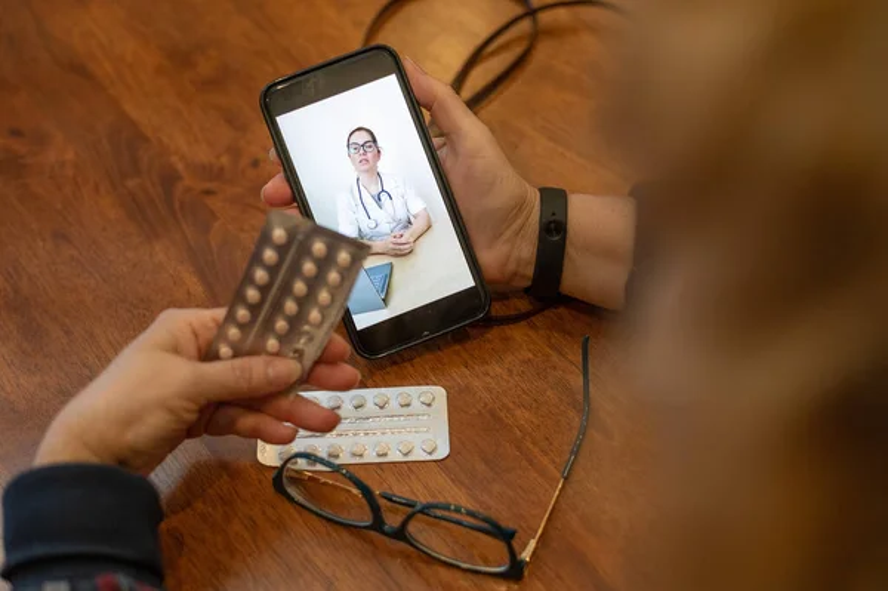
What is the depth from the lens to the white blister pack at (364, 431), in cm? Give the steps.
Edges: (257, 442), (449, 434)
Real size across the view ≈ 11.9 cm
Apparent size = √((449 - 257)² + (442 - 434)²) = 192 px
Focal length ≈ 730 px
Distance = focal length × real size / apparent size = 730 × 11.9 / 192 = 45.2 cm
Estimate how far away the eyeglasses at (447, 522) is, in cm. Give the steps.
Edges: (273, 489), (590, 362)
Real size across the view ≈ 19.4 cm
Apparent size = √((590 - 273)² + (489 - 362)²) = 341 px
Distance = focal length × real size / apparent size = 730 × 19.4 / 341 = 41.5 cm
